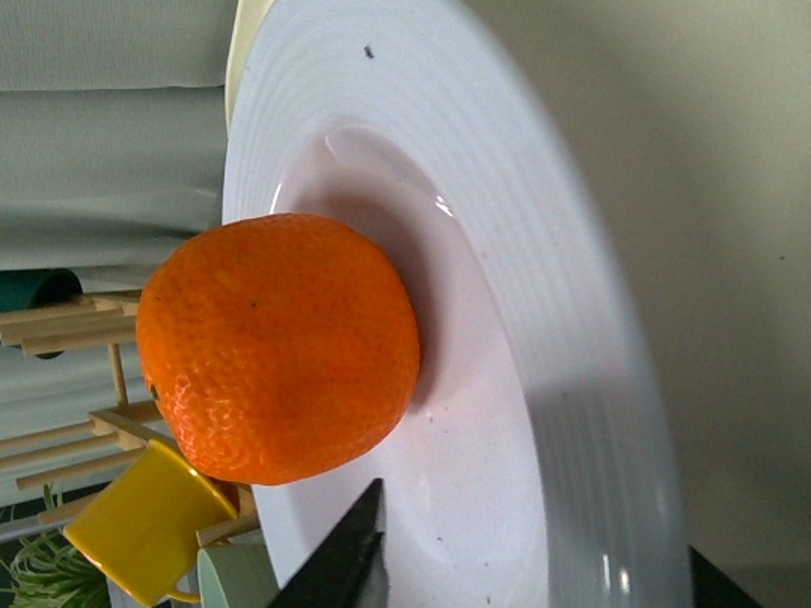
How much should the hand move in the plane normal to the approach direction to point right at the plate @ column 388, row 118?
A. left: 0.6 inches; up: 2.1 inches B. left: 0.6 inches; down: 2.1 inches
A. left: 0.6 inches; up: 2.1 inches
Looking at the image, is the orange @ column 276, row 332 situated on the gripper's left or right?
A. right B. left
B. left
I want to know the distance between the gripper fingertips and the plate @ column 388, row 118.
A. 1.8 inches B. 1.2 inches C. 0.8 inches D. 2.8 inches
D. 2.8 inches
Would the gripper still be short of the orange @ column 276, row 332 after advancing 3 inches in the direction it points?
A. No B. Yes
A. No
